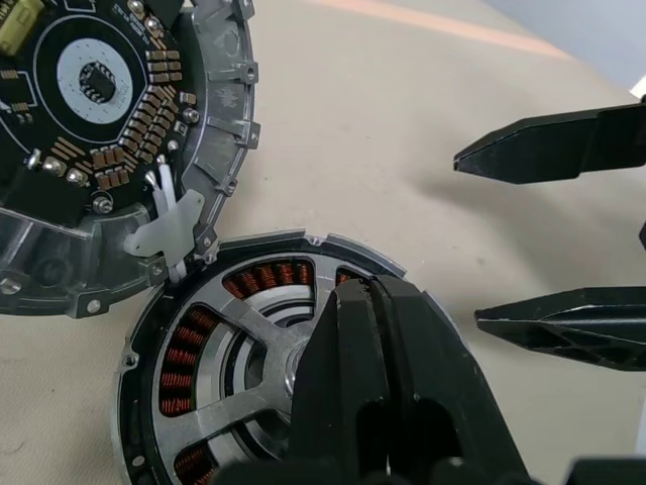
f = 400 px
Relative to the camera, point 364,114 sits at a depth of 208 millimetres.
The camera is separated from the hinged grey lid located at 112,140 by 86 millimetres.
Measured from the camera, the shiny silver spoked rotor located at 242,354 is 107 millimetres away.
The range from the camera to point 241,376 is 104 millimetres.
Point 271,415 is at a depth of 101 millimetres.
